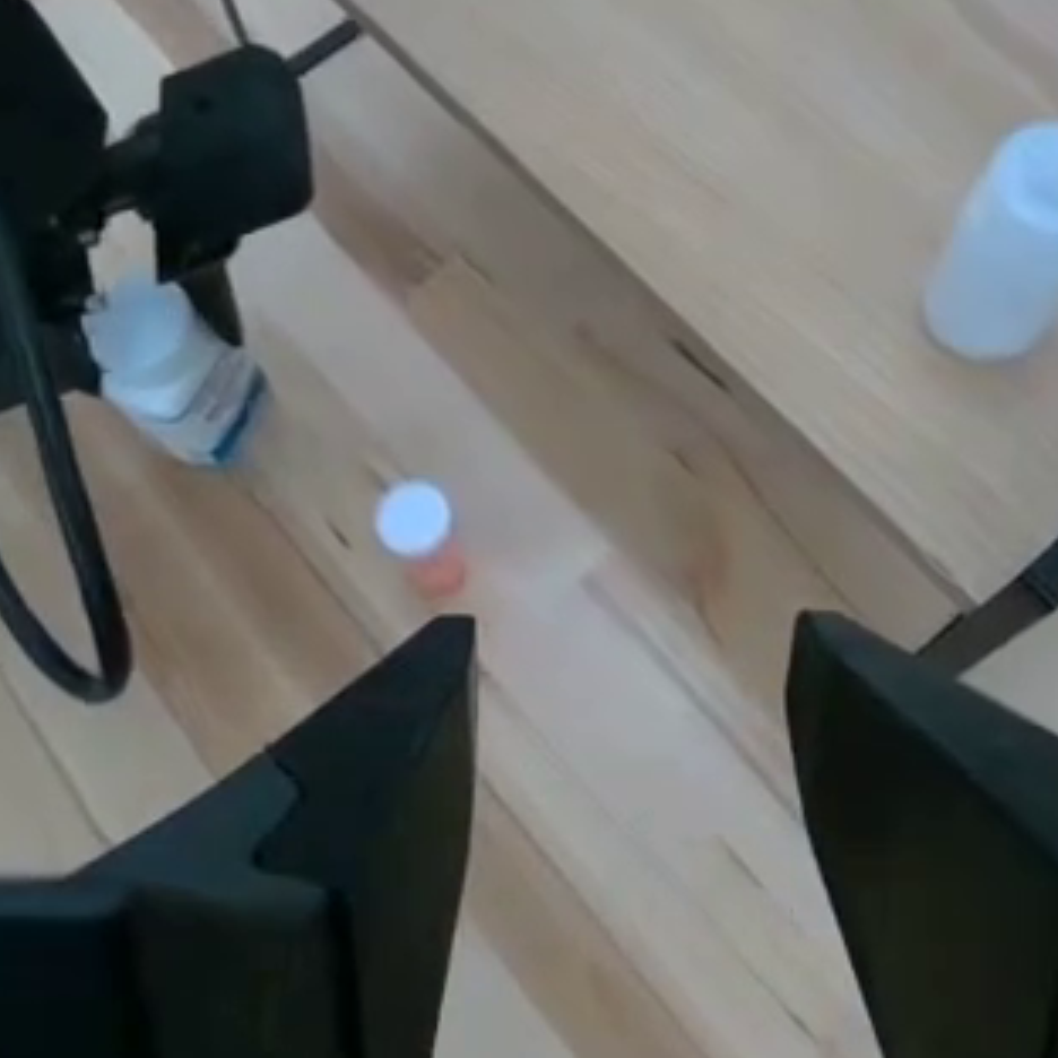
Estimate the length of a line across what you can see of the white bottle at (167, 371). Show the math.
Real size ≈ 4.3 cm
Opposite edges: (126, 415), (208, 329)
Apparent size = √((208 − 126)² + (415 − 329)²) = 119 px
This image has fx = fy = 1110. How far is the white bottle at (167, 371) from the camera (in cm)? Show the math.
Depth = focal length × real size ÷ apparent size = 1110 × 4.3 ÷ 119 = 40.1 cm
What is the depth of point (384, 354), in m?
0.480
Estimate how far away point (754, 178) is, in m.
0.325
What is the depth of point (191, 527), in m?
0.456
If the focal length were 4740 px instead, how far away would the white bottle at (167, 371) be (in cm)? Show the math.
Depth = focal length × real size ÷ apparent size = 4740 × 4.3 ÷ 119 = 171.3 cm
